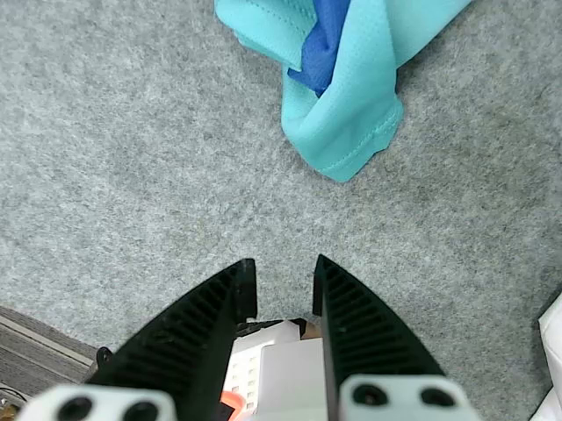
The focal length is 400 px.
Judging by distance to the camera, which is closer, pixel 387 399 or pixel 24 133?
pixel 387 399

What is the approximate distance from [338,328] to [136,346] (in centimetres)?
4.8

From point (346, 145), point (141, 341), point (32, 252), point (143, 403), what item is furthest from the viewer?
point (32, 252)

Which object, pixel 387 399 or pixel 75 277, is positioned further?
pixel 75 277

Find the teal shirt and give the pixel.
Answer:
(351,88)

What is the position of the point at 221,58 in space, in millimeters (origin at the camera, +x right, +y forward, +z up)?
(-22, 187, 70)

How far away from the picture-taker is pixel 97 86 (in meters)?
0.192

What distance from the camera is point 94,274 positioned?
0.233m

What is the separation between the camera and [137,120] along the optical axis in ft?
0.651

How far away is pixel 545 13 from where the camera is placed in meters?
0.180

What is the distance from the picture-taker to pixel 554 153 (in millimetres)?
202

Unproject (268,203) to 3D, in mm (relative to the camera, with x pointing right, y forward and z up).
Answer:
(-1, 215, 2)

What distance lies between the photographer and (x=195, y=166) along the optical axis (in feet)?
0.680

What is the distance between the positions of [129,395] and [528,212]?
21.8cm

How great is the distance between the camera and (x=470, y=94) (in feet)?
0.633

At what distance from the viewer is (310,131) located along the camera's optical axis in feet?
0.544

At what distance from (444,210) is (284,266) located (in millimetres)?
92

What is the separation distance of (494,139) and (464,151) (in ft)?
0.049
